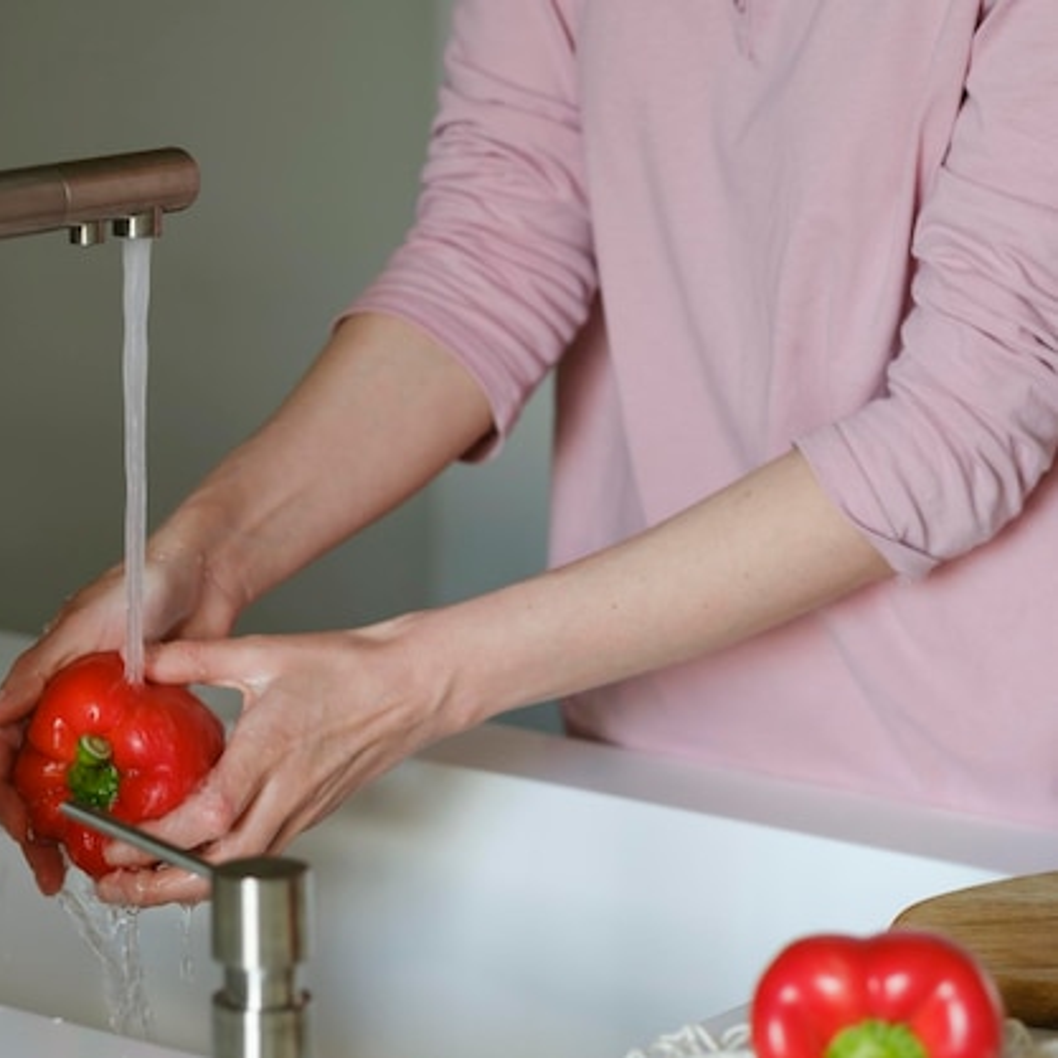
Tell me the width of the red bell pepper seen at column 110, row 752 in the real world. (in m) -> ~0.090 metres
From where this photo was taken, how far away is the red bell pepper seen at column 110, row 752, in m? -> ~1.730 metres
